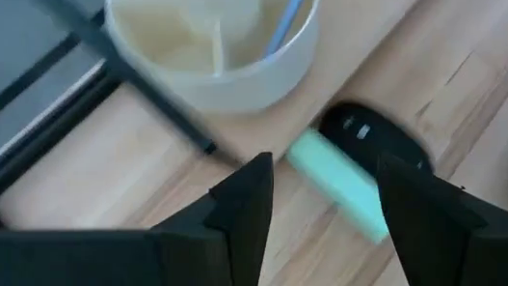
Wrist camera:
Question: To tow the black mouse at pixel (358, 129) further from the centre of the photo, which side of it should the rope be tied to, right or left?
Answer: Right

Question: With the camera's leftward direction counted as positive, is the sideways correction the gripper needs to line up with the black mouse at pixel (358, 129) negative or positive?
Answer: Negative

